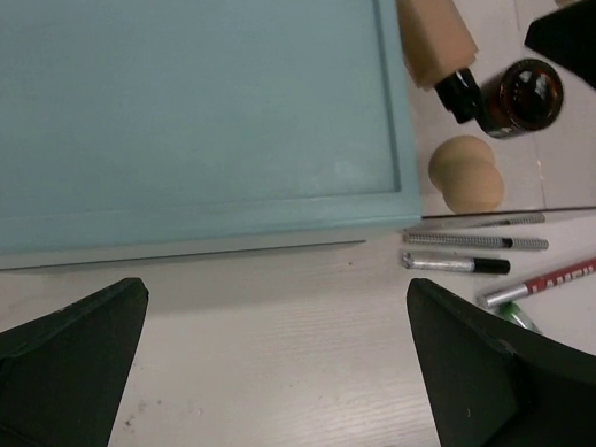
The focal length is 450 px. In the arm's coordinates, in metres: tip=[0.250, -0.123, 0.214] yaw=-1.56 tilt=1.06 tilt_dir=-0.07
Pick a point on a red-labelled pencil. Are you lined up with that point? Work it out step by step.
Red-labelled pencil: pixel (539, 284)
Spot straight below the gripper: (254, 302)
Error right in the image ~ 0.241 m
Error up in the image ~ 0.014 m
Image right, in the arm's axes = (cos(yaw), sin(yaw)) = (cos(-1.56), sin(-1.56)) = (0.011, -1.000)
Image up, in the arm's axes = (-sin(yaw), cos(yaw)) = (1.000, 0.011)
Move = error right * image right + error up * image up = 0.241 * (0.011, -1.000) + 0.014 * (1.000, 0.011) = (0.017, -0.241) m
Target = tip + move = (0.250, -0.123) + (0.017, -0.241) = (0.267, -0.364) m
Distance to move = sqrt(0.017**2 + (-0.241)**2) = 0.242 m
Lined up (within 0.02 m)? 0.242 >= 0.02, so no
